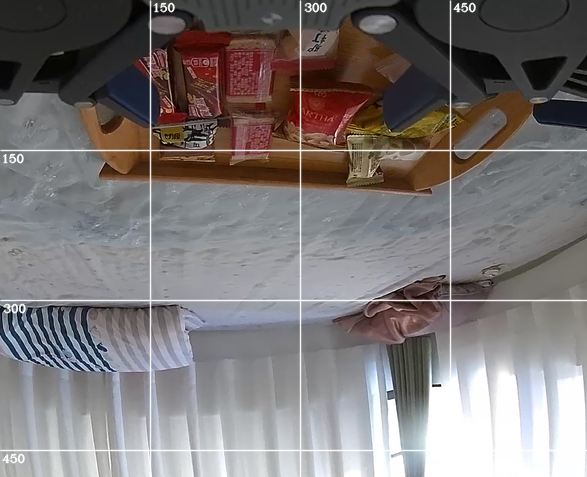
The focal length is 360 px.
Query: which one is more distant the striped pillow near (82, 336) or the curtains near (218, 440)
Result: The curtains is farther.
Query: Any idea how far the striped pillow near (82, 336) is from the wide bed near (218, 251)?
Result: Best guess: 77 cm.
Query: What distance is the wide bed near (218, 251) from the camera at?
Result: Maybe 62 cm.
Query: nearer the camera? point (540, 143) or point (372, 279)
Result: The closer one is point (540, 143).
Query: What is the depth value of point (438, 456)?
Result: I'd estimate 151 cm.
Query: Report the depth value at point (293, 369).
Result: The depth is 166 cm.
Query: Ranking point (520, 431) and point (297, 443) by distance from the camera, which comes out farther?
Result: Point (297, 443) is farther.
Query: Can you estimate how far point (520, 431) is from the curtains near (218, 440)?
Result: About 128 cm, straight-line.
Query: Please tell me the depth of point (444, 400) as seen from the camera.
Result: 149 cm or so.
